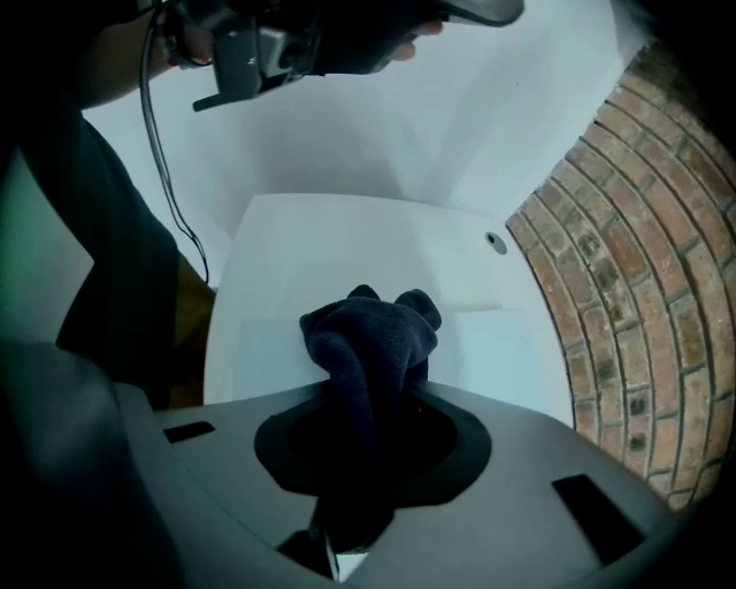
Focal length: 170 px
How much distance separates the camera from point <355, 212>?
301 millimeters
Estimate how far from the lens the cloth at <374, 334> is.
92 millimeters
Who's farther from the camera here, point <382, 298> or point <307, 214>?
point <307, 214>
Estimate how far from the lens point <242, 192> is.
294 millimeters
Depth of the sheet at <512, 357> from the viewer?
232 millimeters
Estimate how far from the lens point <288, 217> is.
267 millimeters
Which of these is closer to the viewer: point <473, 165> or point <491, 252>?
point <473, 165>
